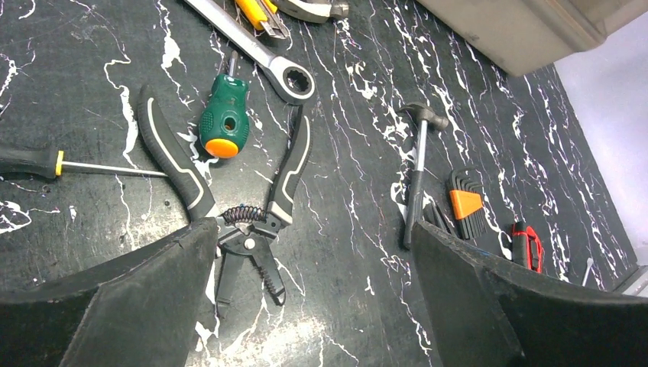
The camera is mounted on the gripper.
Right now, the screwdriver near column 37, row 160 is 0.16 meters from the gripper tips.
Measured from the fingertips, the wrench near column 289, row 76 is 0.19 meters away.
The distance separating the pliers near column 244, row 242 from the fingertips is 0.10 meters.
Relative to the jaws, the side-to-side position of the handle near column 160, row 141 is 0.10 meters to the left.
For the fingertips to be even with the handle near column 160, row 141, the arm must advance 0.08 meters.
